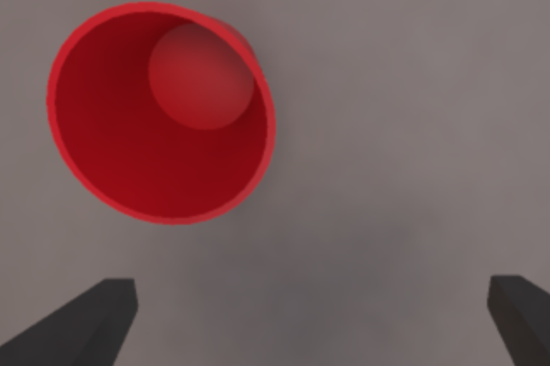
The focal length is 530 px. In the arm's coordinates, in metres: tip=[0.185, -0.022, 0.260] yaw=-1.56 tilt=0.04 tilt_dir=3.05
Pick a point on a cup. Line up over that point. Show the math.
Cup: at (162, 113)
Going straight down, the gripper lands at: (311, 92)
Gap right in the picture ≈ -0.075 m
Gap up in the picture ≈ -0.008 m
Picture right, in the arm's axes = (cos(yaw), sin(yaw)) = (cos(-1.56), sin(-1.56)) = (0.011, -1.000)
Picture up, in the arm's axes = (-sin(yaw), cos(yaw)) = (1.000, 0.011)
Move = gap right × picture right + gap up × picture up = -0.075 × (0.011, -1.000) + (-0.008) × (1.000, 0.011) = (-0.009, 0.075) m
Goal = tip + move = (0.185, -0.022) + (-0.009, 0.075) = (0.176, 0.053) m
Length of the move = √((-0.009)² + 0.075²) = 0.076 m
Lined up before moving (within 0.02 m)? 0.076 ≥ 0.02, so no
